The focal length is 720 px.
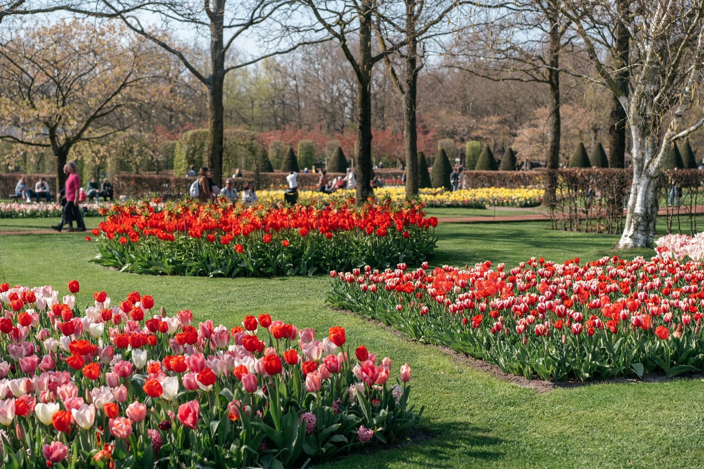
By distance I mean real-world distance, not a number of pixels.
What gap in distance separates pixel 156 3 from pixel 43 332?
13.0m

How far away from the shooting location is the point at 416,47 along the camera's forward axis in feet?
51.0

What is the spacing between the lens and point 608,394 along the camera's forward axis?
4.64m

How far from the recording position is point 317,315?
7188 millimetres

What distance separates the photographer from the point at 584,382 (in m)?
4.94

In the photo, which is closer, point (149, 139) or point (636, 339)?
point (636, 339)

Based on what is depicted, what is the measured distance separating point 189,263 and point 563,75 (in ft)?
66.1

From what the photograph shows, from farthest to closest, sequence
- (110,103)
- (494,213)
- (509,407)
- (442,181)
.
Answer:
(442,181) > (110,103) > (494,213) > (509,407)

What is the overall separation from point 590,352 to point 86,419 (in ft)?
11.2

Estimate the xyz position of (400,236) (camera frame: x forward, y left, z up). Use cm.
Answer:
(1082, -73, -3)

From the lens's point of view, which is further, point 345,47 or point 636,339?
point 345,47

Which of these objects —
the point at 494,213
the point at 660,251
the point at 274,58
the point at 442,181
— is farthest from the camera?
the point at 274,58

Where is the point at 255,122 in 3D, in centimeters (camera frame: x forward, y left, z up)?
(6259, 843, 982)

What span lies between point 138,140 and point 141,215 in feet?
67.7

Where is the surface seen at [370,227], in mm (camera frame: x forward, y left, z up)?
(9602, -242, 91)

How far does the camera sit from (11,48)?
2147cm

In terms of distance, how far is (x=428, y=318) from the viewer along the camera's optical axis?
6051 millimetres

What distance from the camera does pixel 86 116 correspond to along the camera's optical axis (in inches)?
1087

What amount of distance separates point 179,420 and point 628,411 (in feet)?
8.95

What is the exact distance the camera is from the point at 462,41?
43.7 ft

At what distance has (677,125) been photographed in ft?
34.8

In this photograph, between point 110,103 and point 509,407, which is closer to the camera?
point 509,407

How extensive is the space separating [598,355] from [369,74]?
33.1 ft
